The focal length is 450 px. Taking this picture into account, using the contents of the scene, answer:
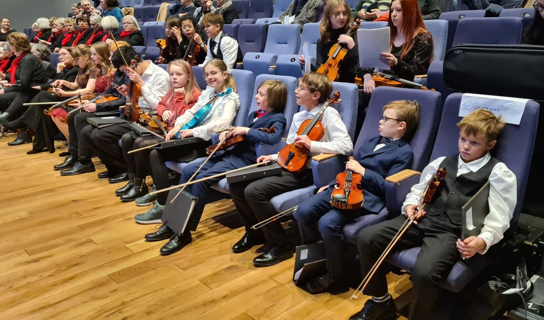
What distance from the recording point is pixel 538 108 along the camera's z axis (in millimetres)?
1808

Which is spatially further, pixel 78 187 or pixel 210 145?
pixel 78 187

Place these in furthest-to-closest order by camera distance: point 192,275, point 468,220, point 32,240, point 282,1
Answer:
point 282,1 → point 32,240 → point 192,275 → point 468,220

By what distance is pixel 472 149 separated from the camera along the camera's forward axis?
179 cm

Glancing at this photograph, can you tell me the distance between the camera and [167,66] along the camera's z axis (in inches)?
153

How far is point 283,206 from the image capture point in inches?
89.8

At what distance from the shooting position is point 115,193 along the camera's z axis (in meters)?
3.52

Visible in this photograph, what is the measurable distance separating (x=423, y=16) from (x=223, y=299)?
2.82 meters

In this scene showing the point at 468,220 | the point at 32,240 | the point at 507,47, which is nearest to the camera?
the point at 468,220

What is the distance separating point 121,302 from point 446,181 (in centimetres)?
158

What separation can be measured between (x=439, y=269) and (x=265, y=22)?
450 centimetres

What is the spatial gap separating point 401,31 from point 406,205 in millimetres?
1373

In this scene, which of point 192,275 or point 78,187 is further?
point 78,187

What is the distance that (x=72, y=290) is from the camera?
2.26 meters

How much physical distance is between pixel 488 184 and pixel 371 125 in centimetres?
79

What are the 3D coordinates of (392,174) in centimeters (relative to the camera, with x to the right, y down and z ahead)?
(56, 7, 210)

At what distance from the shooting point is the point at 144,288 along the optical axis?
88.4 inches

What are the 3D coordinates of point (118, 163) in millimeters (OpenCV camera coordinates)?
(-1309, 31, 3805)

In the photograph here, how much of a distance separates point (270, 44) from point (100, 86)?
1.74 m

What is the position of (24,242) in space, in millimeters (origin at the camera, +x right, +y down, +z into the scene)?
(-1558, 516, 2811)

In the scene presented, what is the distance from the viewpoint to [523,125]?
1.81 meters

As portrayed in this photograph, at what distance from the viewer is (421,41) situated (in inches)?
106

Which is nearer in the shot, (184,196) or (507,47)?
(507,47)
